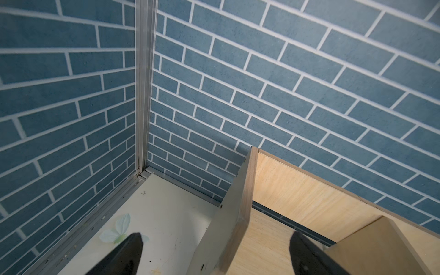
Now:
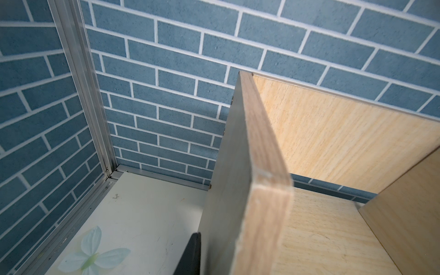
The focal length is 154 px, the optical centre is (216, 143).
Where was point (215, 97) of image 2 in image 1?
[236, 134]
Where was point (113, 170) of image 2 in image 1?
[143, 170]
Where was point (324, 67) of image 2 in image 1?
[325, 132]
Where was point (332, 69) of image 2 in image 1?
[331, 135]
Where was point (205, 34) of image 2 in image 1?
[236, 91]
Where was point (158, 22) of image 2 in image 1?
[205, 77]
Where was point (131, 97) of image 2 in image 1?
[172, 120]
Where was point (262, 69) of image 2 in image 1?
[276, 123]
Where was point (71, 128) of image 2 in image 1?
[125, 136]
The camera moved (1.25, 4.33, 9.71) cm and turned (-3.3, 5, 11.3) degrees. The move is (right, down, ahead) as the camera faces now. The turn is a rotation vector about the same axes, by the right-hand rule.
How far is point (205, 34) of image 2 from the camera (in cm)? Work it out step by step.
Match in image 1: (236, 91)
Lens distortion: small, but non-square pixels can throw off triangulation
Depth by eye ≈ 29.6 cm
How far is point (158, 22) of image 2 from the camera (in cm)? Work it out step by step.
Match in image 1: (205, 77)
Lens distortion: small, but non-square pixels can throw off triangulation
Depth by eye ≈ 29.6 cm
